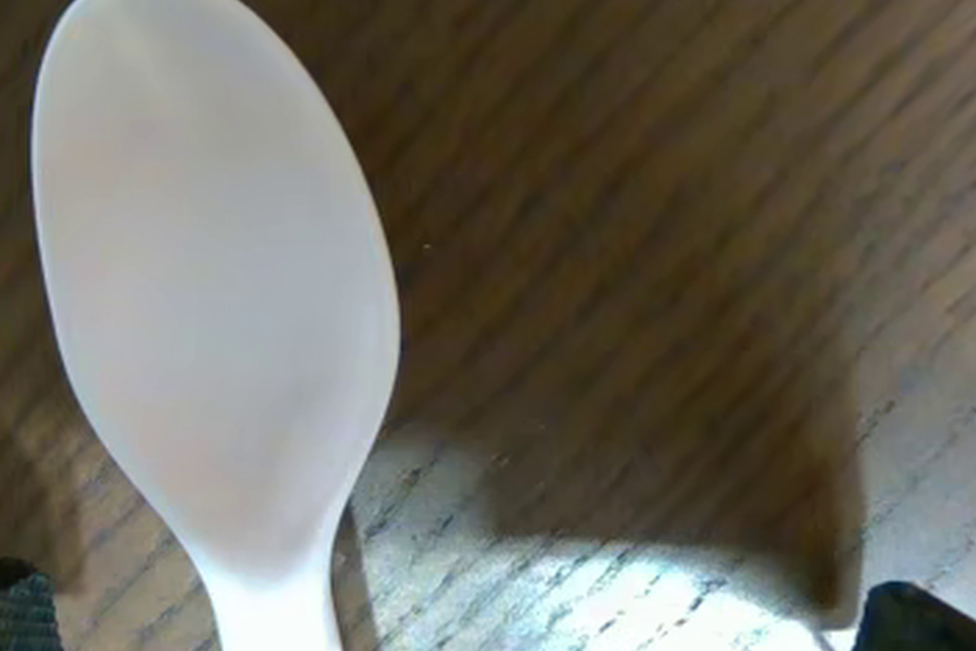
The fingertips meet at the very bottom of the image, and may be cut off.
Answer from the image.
The white spoon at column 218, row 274 sits 4.5 cm from the gripper's fingertips.
